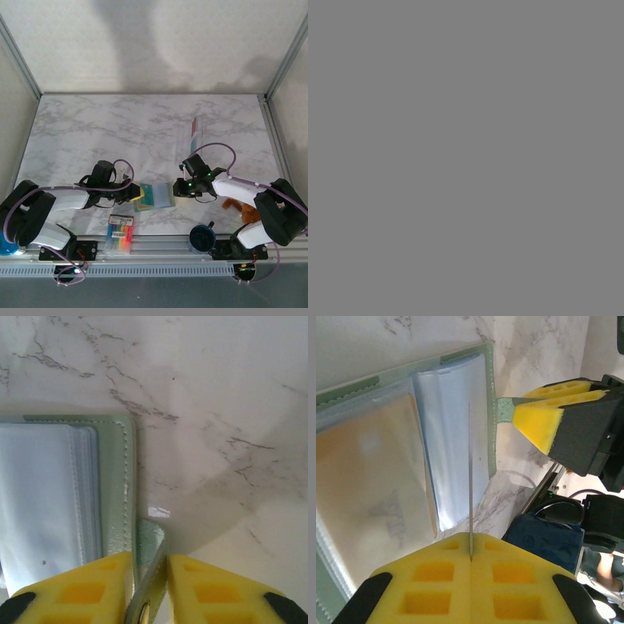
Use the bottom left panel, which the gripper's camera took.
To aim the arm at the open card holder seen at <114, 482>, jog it 1.5 cm left and 2.0 cm up.
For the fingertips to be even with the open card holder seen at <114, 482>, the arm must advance 2.4 cm.
